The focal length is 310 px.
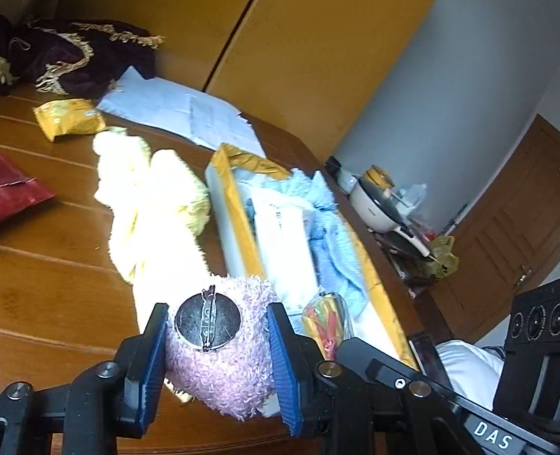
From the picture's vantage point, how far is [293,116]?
78.8 cm

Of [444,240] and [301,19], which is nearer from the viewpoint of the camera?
[301,19]

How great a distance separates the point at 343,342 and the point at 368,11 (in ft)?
2.60

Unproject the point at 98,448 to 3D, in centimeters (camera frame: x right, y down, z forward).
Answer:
(-3.4, 4.6, 4.3)

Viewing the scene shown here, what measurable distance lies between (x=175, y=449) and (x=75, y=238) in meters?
0.17

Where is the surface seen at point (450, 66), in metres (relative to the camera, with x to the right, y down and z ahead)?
(1.083, -0.940, 1.472)

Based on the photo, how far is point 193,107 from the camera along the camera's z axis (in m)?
0.53

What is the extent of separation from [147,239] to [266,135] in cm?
50.0

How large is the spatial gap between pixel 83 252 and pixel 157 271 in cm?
6.0

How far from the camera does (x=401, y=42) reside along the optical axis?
2.346ft

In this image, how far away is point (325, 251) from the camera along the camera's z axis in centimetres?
33.7

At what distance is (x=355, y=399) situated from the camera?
0.229 ft

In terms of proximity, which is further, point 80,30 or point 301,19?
point 301,19

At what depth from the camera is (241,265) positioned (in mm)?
247

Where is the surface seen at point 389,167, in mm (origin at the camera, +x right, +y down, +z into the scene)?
(697, -366, 1825)

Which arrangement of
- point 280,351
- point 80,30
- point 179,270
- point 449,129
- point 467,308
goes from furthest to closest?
point 467,308, point 449,129, point 80,30, point 179,270, point 280,351

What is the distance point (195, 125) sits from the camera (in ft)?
1.56

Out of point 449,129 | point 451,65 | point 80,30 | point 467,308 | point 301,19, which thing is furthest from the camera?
point 467,308

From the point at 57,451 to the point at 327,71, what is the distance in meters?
0.85

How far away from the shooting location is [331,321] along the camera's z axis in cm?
16.1

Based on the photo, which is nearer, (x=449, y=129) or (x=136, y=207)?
(x=136, y=207)

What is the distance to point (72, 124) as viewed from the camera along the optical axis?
264 millimetres

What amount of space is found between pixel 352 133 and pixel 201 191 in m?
1.48
